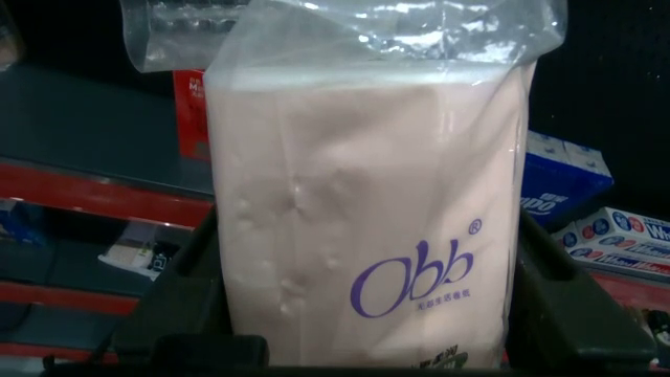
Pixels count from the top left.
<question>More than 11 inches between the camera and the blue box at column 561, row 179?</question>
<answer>Yes</answer>
